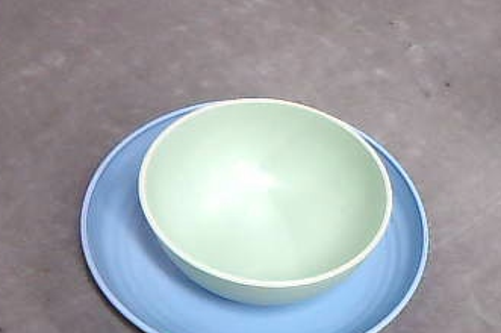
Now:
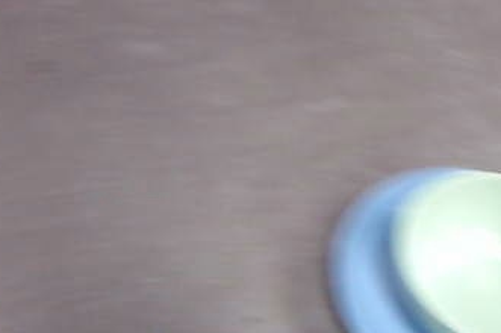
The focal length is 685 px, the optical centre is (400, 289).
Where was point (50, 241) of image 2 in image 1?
out of view
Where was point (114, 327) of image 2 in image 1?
out of view
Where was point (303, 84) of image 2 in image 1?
[8, 49]
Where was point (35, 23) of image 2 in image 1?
out of view
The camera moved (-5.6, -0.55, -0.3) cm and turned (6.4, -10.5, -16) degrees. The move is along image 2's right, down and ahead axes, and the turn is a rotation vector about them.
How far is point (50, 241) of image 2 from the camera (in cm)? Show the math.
Match in image 1: out of view, so can't triangulate
Depth ≈ 41.4 cm
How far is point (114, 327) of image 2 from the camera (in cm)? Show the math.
Match in image 1: out of view, so can't triangulate
Depth ≈ 38.9 cm
